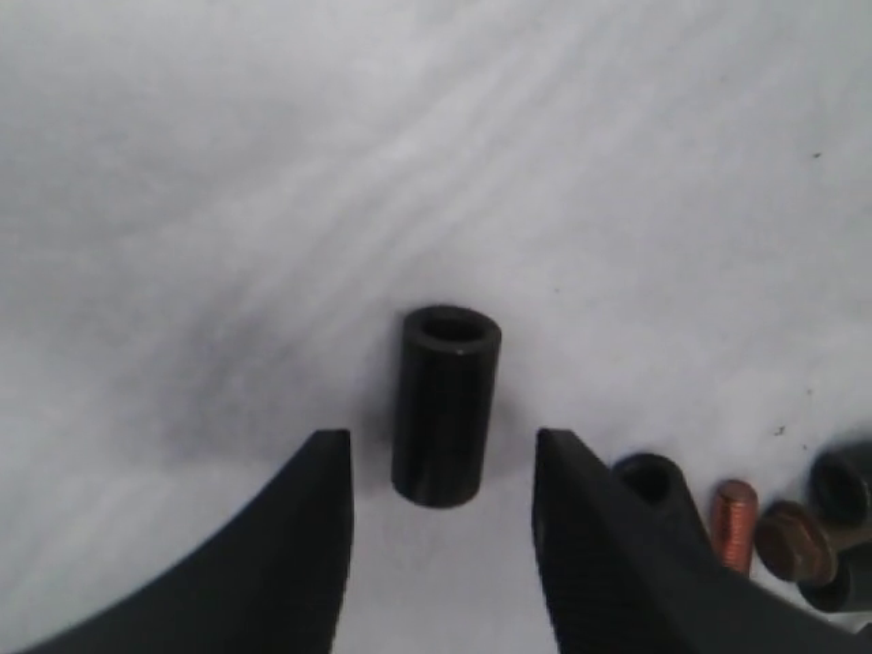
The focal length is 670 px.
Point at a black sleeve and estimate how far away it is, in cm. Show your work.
Pixel: (447, 403)
Edges: (432, 507), (454, 307)
Size in the image = √((454 − 432)² + (507 − 307)²) = 201 px
Actual size ≈ 3.6 cm
Distance = focal length × actual size ÷ size in the image = 670 × 3.6 ÷ 201 = 12.0 cm
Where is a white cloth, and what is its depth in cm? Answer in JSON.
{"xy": [205, 165], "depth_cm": 10.3}
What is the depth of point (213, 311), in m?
0.113
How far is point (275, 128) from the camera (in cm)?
10.4
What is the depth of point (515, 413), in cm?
13.8
